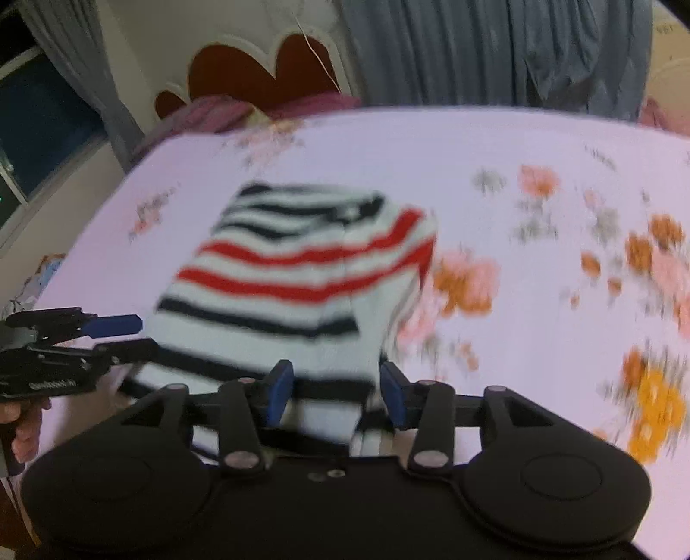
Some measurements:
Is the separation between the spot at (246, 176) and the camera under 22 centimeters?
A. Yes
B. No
B. No

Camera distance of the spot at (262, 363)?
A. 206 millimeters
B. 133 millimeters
A. 206 millimeters

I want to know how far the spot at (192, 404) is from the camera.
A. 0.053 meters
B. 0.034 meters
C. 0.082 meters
C. 0.082 meters

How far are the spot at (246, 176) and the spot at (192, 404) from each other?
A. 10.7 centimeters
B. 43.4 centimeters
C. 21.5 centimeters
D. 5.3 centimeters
B. 43.4 centimeters

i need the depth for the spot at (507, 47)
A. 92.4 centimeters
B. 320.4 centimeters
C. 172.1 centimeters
A. 92.4 centimeters

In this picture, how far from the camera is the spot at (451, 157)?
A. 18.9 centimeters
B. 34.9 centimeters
B. 34.9 centimeters

